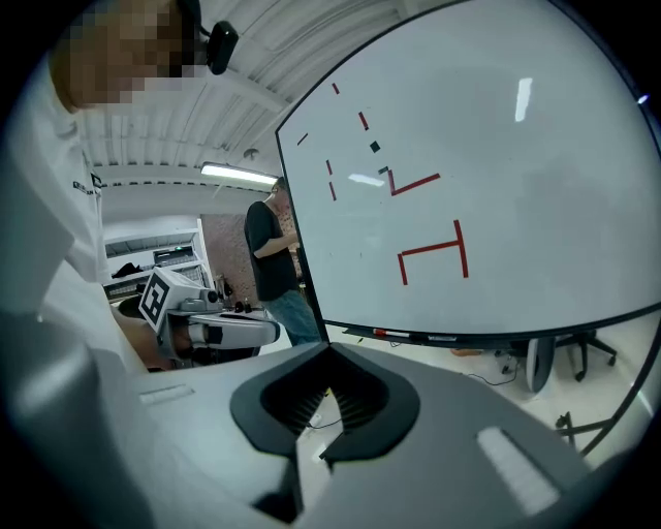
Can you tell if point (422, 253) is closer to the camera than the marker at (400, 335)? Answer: Yep
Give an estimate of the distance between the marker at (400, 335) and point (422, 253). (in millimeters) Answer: 231mm
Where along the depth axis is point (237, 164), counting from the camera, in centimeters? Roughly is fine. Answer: 199cm
